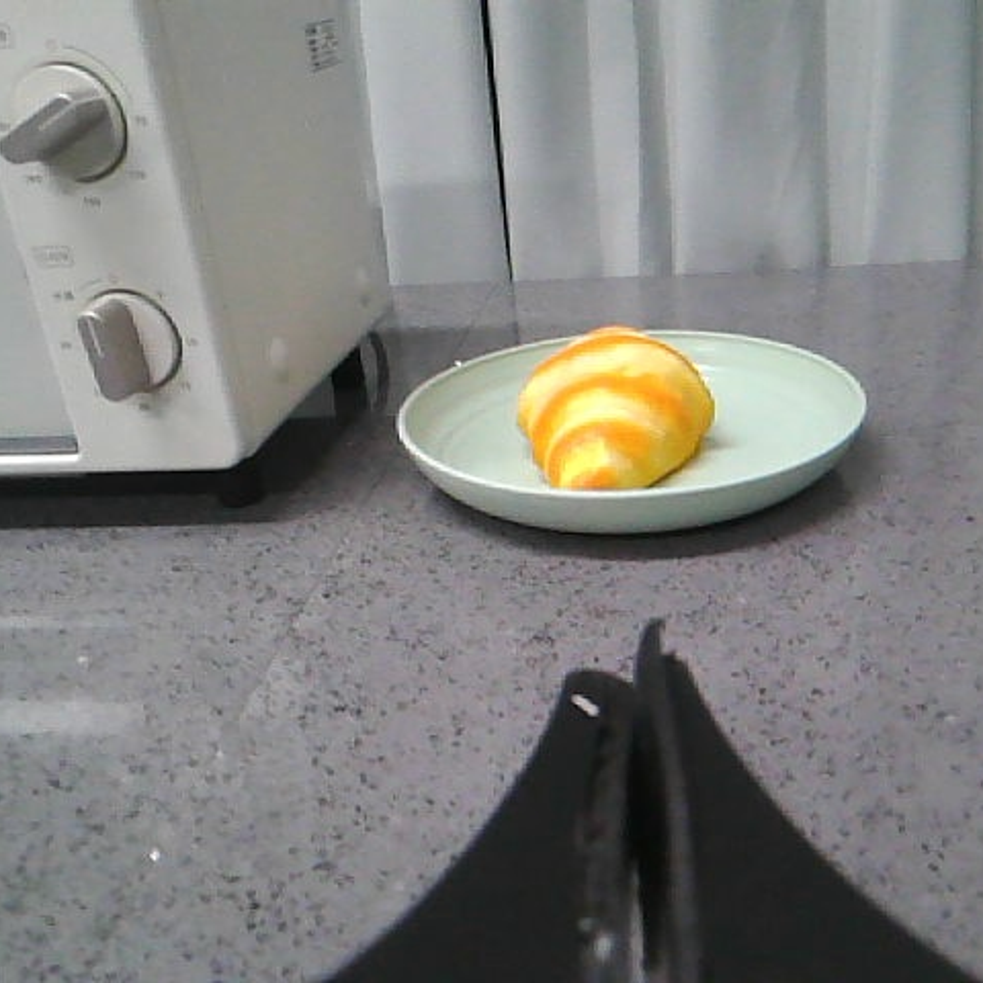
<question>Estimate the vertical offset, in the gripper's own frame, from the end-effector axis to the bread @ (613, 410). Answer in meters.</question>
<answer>down by 0.045 m</answer>
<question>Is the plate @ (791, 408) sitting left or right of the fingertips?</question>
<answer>right</answer>
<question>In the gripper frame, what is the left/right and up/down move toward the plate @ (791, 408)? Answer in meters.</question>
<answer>right by 0.077 m, down by 0.066 m</answer>
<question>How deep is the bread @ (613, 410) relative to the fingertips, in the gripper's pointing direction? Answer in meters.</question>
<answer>0.275 m</answer>
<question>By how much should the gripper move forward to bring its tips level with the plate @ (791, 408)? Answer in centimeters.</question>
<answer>34.4 cm</answer>
